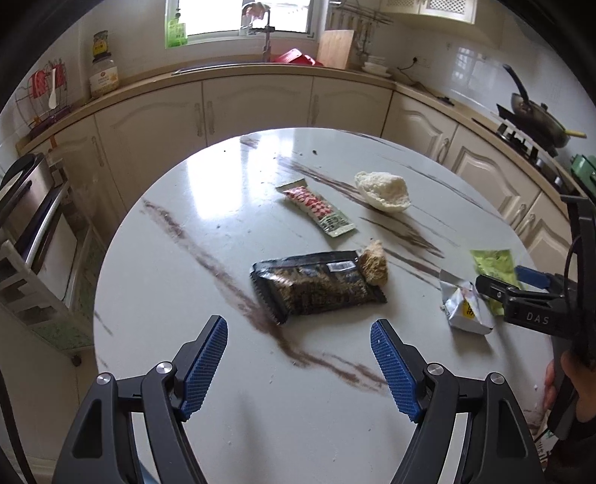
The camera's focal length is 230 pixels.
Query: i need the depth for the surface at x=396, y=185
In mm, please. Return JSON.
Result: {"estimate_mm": 230}
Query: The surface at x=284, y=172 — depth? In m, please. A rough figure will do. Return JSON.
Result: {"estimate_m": 0.29}
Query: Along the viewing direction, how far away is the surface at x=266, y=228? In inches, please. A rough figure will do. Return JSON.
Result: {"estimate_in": 9}
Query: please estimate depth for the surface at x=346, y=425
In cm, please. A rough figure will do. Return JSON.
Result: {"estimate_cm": 11}
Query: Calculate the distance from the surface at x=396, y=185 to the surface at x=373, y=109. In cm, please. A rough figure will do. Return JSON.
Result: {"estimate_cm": 95}
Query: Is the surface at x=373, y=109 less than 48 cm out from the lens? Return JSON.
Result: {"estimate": false}
